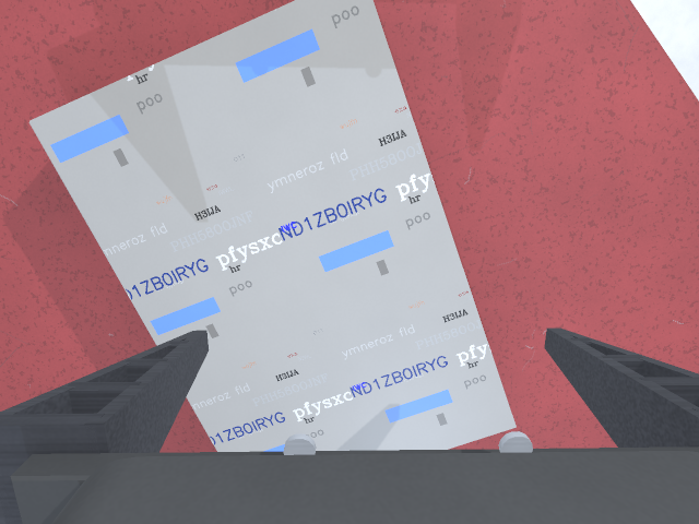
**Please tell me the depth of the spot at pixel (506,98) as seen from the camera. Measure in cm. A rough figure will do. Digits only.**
17

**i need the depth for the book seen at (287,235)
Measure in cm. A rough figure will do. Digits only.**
15

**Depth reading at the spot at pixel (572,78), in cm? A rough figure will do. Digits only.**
17

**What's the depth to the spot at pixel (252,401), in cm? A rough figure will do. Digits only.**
17

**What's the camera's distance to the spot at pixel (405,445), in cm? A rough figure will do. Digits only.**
18

